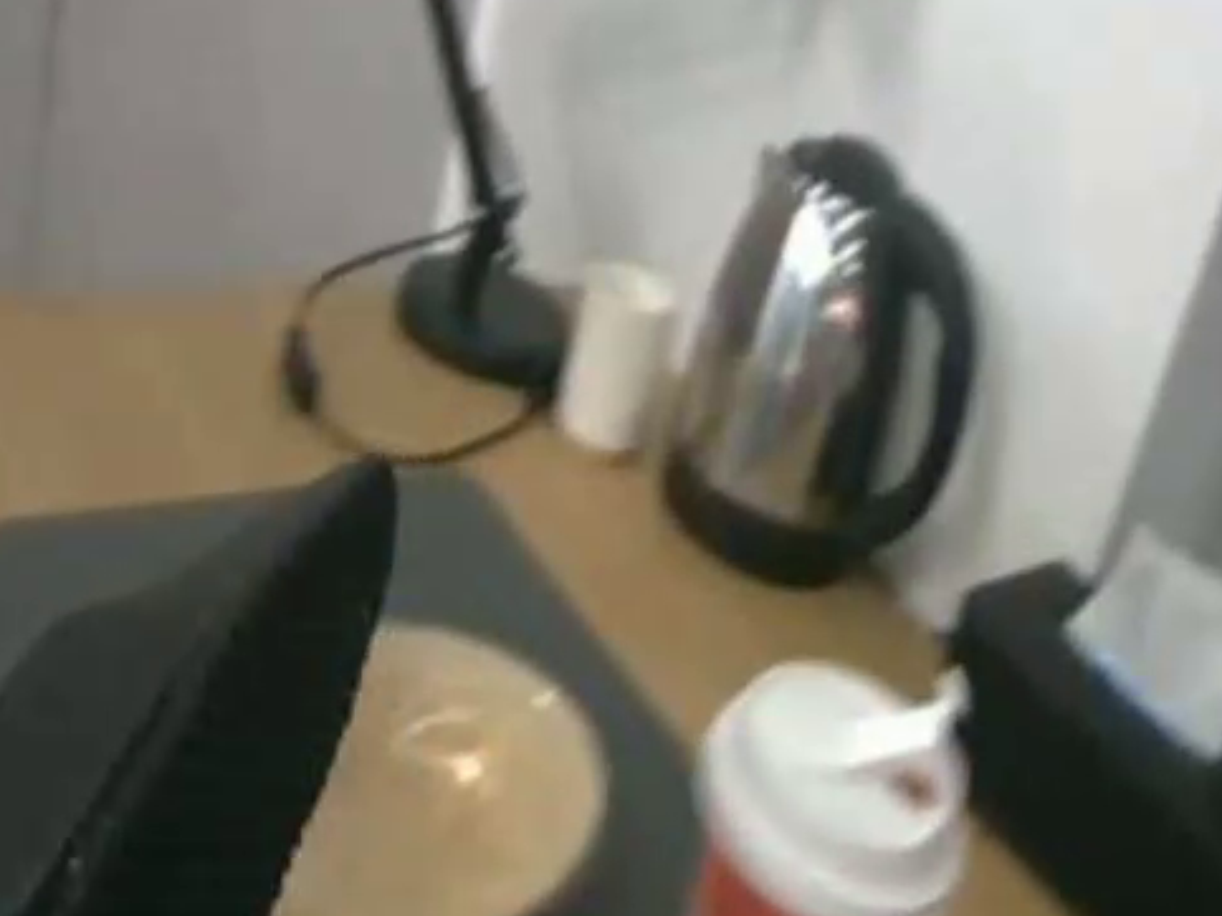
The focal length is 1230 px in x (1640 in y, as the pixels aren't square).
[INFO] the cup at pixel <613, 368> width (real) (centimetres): 7
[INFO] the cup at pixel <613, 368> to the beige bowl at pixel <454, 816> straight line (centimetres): 41
